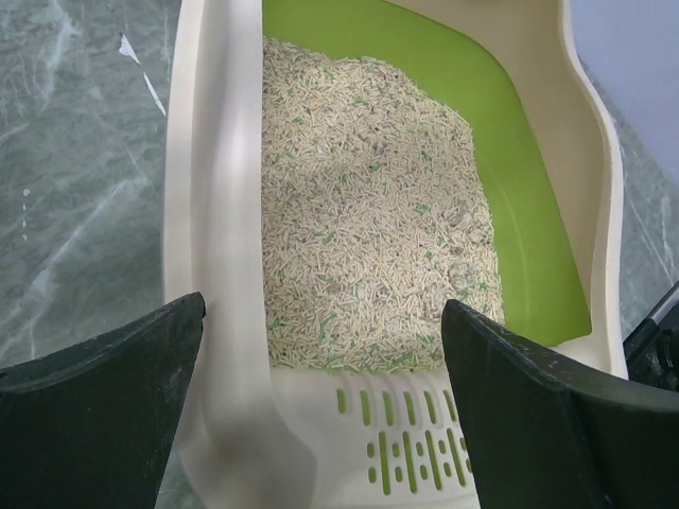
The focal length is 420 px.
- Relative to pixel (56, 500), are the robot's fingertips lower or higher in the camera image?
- Higher.
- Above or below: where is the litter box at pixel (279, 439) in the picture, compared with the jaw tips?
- Below.
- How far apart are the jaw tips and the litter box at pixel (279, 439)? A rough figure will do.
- 5cm.
